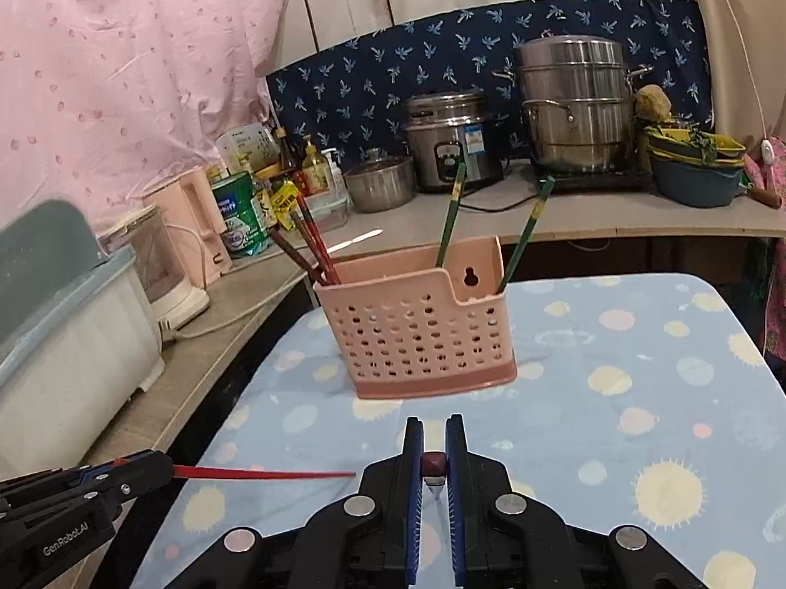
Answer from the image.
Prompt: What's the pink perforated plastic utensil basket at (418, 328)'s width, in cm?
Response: About 17.7 cm across.

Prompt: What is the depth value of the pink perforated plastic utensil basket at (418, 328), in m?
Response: Close to 0.375 m.

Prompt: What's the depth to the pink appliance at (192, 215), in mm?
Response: The pink appliance at (192, 215) sits about 644 mm away.

